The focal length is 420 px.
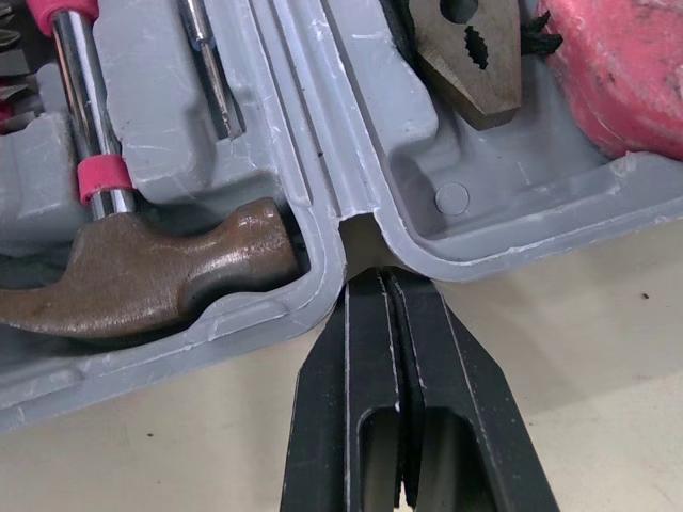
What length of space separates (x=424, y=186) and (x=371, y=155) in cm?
1.6

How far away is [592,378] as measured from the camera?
96mm

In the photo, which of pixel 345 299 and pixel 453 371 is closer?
pixel 453 371

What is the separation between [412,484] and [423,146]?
0.067m

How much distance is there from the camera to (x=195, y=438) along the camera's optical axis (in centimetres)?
9.7

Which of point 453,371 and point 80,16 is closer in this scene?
point 453,371

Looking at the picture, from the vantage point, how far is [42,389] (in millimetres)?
81

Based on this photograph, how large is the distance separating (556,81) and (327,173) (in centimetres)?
6.0

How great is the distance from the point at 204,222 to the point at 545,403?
0.294 feet

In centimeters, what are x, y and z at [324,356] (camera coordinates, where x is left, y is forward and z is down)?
(0.3, 6.9, 1.6)

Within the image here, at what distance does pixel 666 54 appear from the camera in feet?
0.271

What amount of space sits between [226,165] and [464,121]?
5.6 centimetres

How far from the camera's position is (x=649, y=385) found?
9.5cm

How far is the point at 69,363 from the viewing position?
84mm

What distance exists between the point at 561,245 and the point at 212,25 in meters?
0.091

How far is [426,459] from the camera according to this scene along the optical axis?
0.061 m

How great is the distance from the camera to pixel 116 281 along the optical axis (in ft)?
0.277

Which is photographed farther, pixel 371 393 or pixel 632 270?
pixel 632 270

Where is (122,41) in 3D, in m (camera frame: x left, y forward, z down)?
(0.051, 0.096, -0.050)

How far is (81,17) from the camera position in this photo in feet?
0.318

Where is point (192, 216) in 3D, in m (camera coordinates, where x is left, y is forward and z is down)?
(0.035, 0.096, -0.010)
